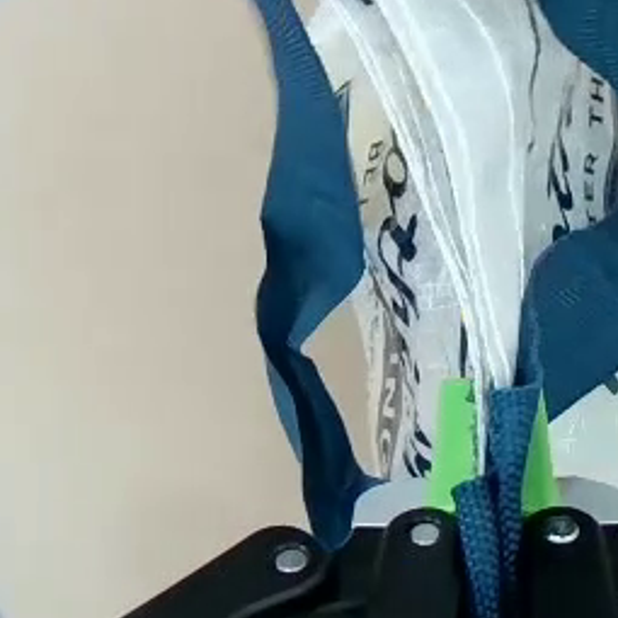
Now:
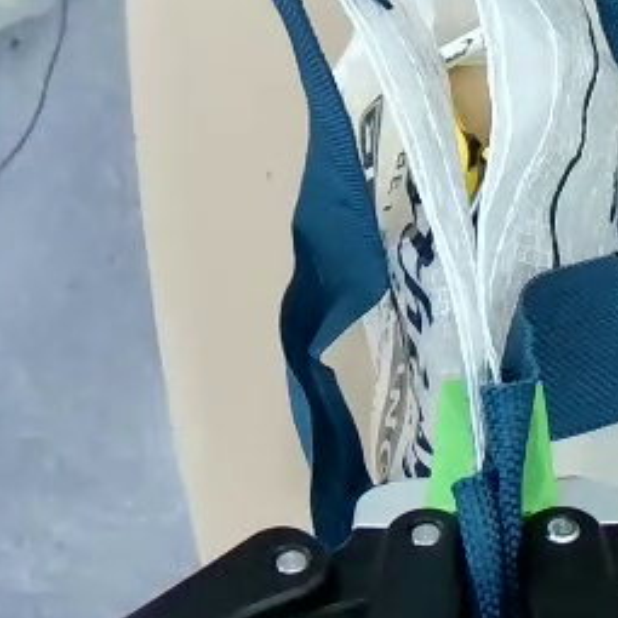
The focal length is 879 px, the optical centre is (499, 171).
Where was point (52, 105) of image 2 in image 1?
out of view
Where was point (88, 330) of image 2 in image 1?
out of view
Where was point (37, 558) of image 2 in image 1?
out of view
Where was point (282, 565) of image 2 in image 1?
on the gripper
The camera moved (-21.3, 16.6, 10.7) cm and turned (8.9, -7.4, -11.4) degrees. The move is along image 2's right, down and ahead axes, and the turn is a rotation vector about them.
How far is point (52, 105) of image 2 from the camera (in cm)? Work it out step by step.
Same point in image 1: out of view, so can't triangulate
Depth by eye: about 153.0 cm
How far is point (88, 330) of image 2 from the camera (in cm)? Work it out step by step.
Same point in image 1: out of view, so can't triangulate
Depth by eye: about 144.3 cm
